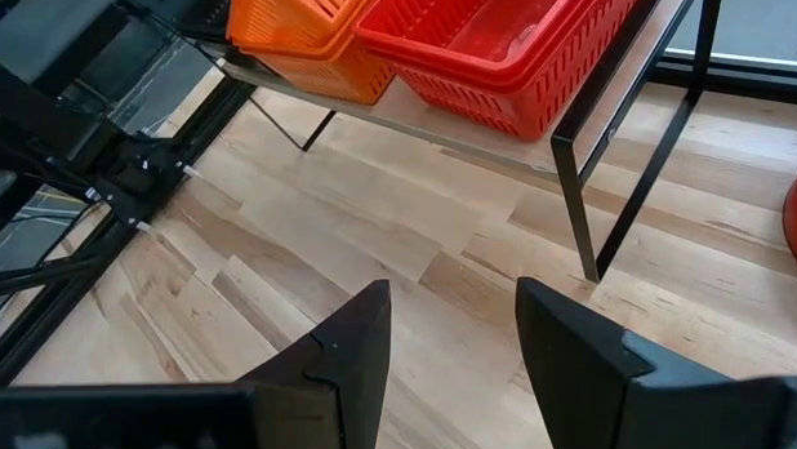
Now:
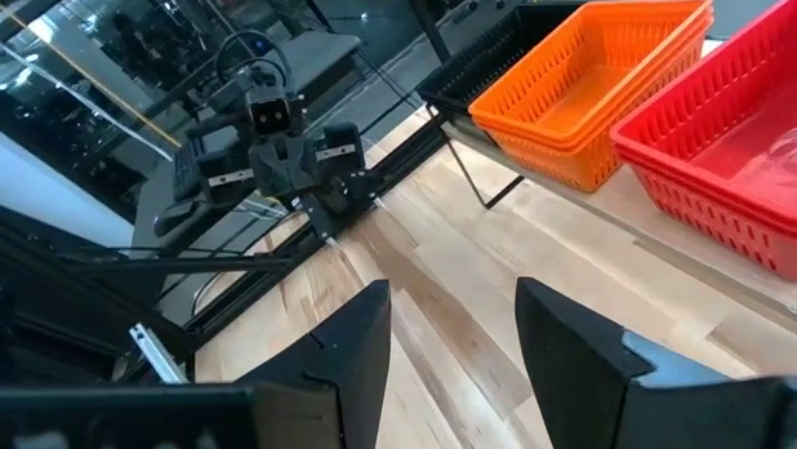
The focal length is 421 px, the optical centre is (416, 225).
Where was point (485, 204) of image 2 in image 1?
[301, 147]
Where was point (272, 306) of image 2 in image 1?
[86, 316]
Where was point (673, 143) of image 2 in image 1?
[423, 33]
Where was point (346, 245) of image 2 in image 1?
[162, 226]
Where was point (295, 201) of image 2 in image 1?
[91, 192]
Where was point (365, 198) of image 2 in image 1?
[173, 169]
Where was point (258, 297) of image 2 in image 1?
[67, 311]
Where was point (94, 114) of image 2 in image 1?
out of view
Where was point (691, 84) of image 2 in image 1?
out of view
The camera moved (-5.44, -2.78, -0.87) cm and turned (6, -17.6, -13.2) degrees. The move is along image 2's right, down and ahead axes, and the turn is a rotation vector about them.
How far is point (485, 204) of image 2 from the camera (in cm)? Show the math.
Match in image 1: (301, 147)
Lens distortion: small
Without the rotation = (301, 147) rotated by (-6, 17.6, 13.2) degrees = (448, 185)
Parallax in x = 448 - 485 = -37 px
Pixels from centre = 448 - 416 = 32 px
Depth = (focal length * move right - pixels from centre * move ahead) / parallax = (421 * (-5.44) - 32 * (-0.87)) / (-37) = (-2290.24 - (-27.84)) / (-37) = -2262.4 / (-37) = 61.1 cm
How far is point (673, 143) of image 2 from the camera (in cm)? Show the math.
Match in image 1: (423, 33)
Lens distortion: small
Without the rotation = (423, 33) rotated by (-6, 17.6, 13.2) degrees = (594, 95)
Parallax in x = 594 - 673 = -79 px
Pixels from centre = 594 - 416 = 178 px
Depth = (focal length * move right - pixels from centre * move ahead) / parallax = (421 * (-5.44) - 178 * (-0.87)) / (-79) = (-2290.24 - (-154.86)) / (-79) = -2135.38 / (-79) = 27.0 cm
